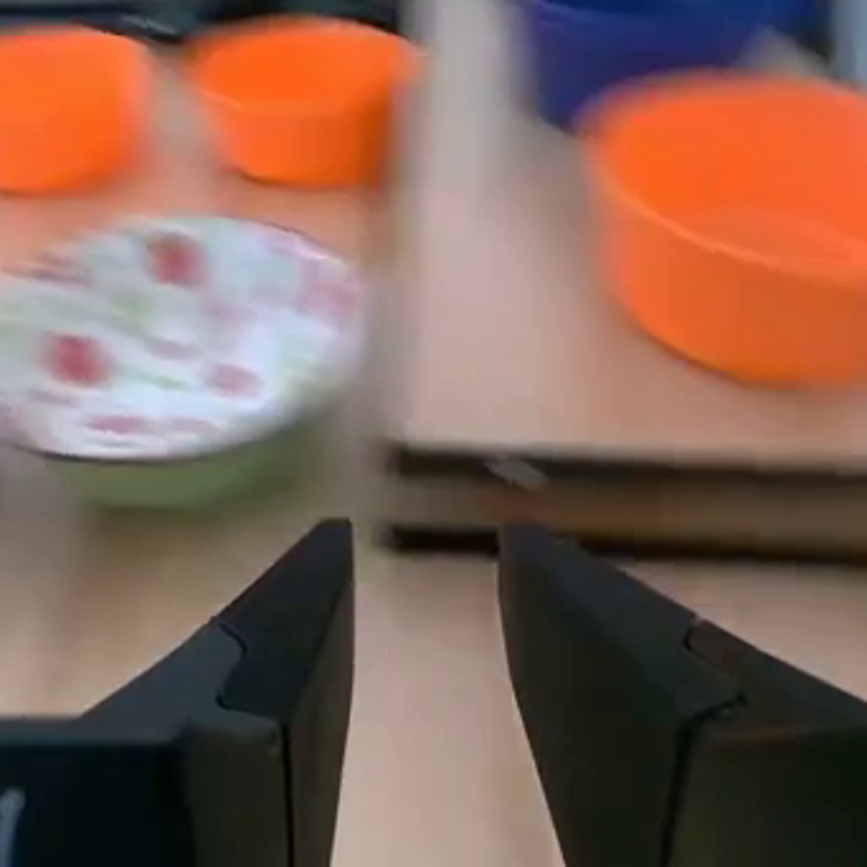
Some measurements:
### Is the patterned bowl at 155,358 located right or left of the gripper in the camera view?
left

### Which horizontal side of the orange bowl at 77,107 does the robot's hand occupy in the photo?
right

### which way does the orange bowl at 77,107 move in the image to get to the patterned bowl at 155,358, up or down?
down

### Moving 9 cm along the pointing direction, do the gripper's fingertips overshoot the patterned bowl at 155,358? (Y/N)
N.

